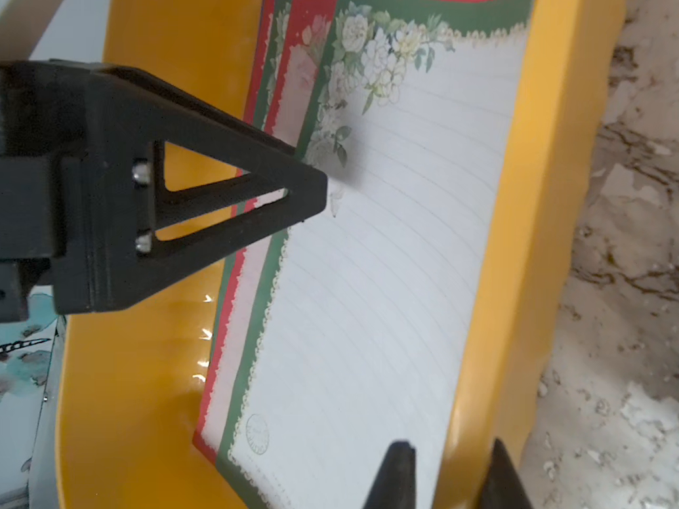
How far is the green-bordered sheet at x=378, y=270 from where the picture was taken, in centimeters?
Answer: About 17.8 cm from the camera.
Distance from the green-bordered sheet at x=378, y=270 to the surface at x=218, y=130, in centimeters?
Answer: 7.5 cm
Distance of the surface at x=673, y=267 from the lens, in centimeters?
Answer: Roughly 10.7 cm.
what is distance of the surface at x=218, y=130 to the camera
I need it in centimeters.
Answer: I'd estimate 14.6 cm.
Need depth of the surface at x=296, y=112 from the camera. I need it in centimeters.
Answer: Its depth is about 22.4 cm.
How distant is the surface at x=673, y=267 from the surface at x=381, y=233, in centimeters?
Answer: That's roughly 10.4 cm.
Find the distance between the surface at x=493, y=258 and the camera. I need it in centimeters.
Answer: 7.3 cm from the camera.
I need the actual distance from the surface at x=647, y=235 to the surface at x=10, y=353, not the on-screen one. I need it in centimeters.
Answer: I get 65.4 cm.
